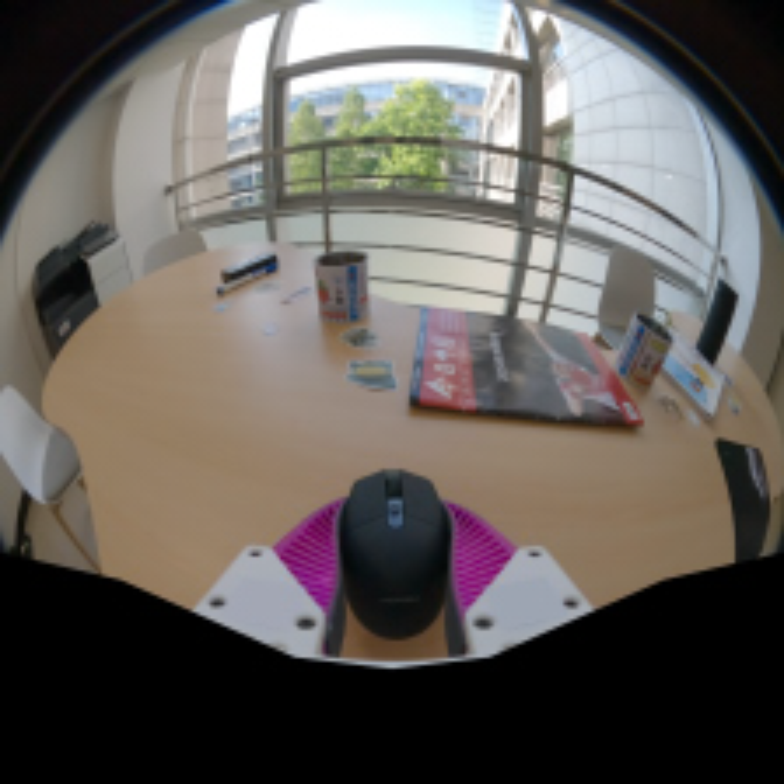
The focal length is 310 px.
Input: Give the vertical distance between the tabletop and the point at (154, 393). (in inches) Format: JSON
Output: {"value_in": 0.0}
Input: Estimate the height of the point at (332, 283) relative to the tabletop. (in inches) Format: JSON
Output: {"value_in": 2.3}
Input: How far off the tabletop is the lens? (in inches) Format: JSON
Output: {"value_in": 8.2}
